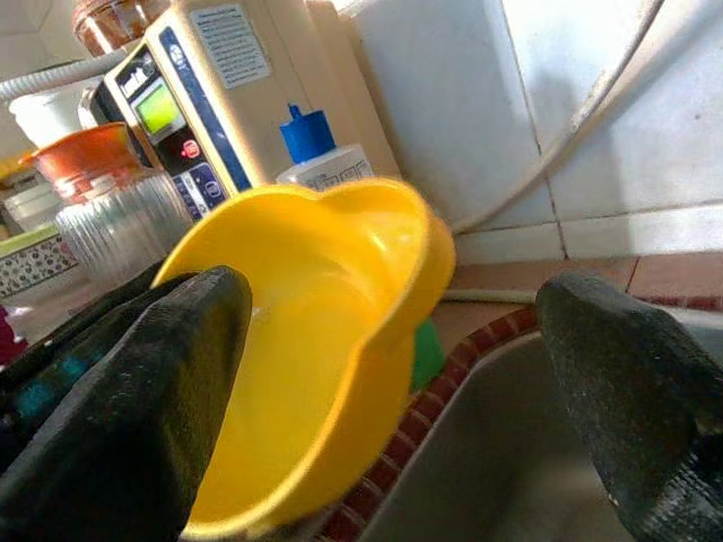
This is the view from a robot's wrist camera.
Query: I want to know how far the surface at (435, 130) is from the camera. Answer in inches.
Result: ~16.7 in
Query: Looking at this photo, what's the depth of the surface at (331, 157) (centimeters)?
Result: ~28.0 cm
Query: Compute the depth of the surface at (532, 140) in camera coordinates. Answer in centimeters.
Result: ~37.5 cm
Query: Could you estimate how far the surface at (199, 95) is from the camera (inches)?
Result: ~11.9 in
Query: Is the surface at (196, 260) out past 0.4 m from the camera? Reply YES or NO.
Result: NO
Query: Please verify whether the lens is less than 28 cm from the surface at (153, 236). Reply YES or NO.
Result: NO
